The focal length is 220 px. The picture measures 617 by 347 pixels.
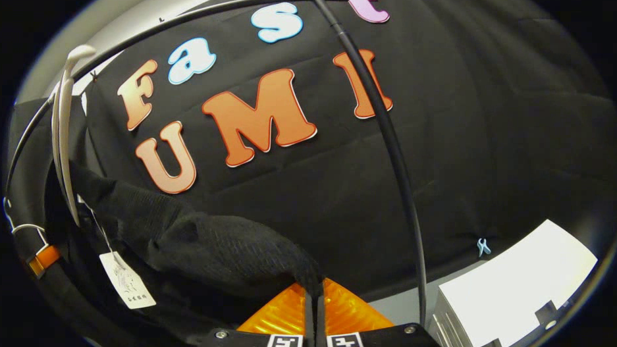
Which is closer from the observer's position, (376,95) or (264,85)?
(376,95)

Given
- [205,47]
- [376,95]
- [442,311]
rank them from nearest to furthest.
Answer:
[376,95] < [442,311] < [205,47]

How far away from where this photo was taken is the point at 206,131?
77.3 cm

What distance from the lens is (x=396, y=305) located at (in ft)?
3.09

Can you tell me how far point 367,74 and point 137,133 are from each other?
3.495 feet

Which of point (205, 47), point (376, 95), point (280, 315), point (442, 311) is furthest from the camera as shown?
point (205, 47)

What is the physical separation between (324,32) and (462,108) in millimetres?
731

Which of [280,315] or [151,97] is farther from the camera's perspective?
[151,97]

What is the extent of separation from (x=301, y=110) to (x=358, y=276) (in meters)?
0.93

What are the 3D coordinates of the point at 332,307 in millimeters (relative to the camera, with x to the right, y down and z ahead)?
(13, 86, 96)

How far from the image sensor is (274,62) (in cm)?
71.9

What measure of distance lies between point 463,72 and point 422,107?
38.1cm

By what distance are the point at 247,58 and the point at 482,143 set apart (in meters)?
1.18

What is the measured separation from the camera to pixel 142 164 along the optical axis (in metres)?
0.81

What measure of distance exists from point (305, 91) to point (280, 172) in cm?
36.6

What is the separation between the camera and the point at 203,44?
686 millimetres

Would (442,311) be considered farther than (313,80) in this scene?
No

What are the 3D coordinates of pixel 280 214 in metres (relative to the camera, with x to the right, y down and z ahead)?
(-0.118, 0.193, 0.855)

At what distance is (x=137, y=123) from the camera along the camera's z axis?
2.485 ft

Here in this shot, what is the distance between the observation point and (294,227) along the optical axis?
2.854ft

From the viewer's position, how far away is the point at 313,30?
683mm

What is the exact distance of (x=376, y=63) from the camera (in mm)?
720

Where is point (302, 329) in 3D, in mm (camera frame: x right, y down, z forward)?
(-3, 86, 75)
